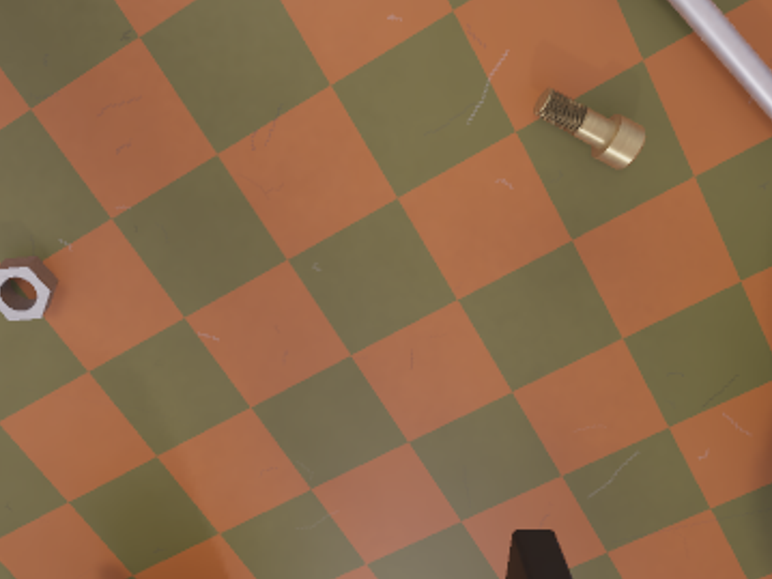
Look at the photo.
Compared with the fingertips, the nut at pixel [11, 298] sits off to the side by 3.0 in left.
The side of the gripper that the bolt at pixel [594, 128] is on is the right.
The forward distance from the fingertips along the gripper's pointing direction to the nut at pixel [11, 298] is 4.9 in.
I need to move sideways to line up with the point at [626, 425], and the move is 4.3 in right.
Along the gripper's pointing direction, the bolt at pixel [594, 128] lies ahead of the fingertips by 4.5 in.
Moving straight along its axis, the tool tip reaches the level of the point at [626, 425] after 4.8 in.
